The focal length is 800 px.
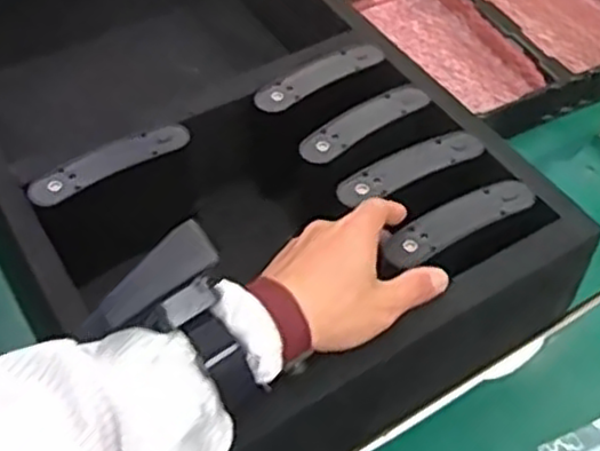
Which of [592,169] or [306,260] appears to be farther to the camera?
[592,169]

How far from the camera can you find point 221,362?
43.5 cm

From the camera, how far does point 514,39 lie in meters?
0.872

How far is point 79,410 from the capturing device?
40.2cm

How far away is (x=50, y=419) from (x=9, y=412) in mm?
20

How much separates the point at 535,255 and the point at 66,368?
12.78 inches

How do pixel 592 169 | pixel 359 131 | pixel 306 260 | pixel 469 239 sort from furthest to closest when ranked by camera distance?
pixel 592 169 → pixel 359 131 → pixel 469 239 → pixel 306 260

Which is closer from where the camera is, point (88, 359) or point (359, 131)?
point (88, 359)

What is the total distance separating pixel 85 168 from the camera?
2.009ft

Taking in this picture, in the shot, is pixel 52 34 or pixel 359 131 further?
pixel 52 34

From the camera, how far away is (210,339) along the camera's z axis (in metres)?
0.437

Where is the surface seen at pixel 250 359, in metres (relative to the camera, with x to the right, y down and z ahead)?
(-0.027, 0.074, 0.441)

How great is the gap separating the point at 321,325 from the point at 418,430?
17.6 centimetres

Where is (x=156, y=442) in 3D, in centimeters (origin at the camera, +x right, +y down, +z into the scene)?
(-7.2, 10.9, 40.4)

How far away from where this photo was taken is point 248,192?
73.7 cm

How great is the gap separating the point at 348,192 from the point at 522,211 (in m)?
0.129

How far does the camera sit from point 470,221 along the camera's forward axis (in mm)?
578

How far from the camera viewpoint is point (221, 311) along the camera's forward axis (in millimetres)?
440

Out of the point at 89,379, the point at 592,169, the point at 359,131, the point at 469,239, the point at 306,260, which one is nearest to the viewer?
the point at 89,379

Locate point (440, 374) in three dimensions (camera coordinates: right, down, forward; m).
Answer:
(0.107, 0.113, 0.605)

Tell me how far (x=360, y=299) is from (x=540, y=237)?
16.3 cm

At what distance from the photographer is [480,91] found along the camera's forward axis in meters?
0.857
